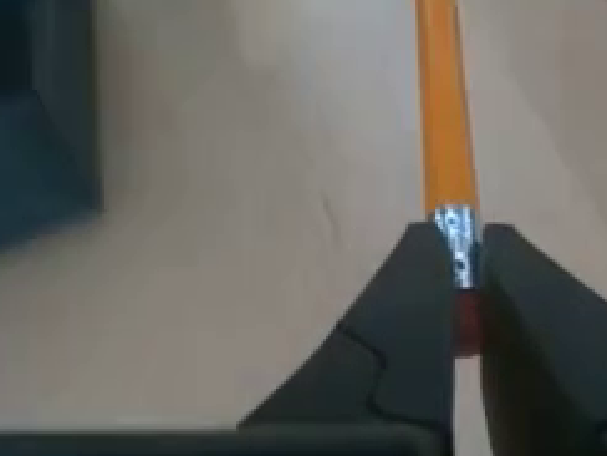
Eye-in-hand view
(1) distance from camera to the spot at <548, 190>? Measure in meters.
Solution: The camera is 0.239 meters from the spot at <548, 190>.
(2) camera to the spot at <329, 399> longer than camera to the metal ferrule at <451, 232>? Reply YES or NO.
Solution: NO.
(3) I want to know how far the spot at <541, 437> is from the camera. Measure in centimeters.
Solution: Depth: 7.3 centimeters.
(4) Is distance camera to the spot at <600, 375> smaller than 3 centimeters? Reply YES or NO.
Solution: NO.
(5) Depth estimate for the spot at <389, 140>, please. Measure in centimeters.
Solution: It's roughly 27.6 centimeters from the lens.
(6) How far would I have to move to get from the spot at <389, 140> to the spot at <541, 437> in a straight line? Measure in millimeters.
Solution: The distance is about 209 millimeters.
